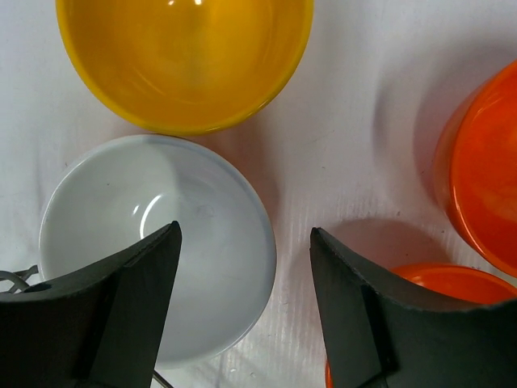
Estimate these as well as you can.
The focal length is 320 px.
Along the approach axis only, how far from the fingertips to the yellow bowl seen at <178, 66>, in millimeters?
81 millimeters.

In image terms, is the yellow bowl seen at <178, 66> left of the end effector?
Yes.

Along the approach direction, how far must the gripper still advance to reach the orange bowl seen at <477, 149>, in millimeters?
48 millimeters.

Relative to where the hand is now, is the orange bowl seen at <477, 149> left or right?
Right.

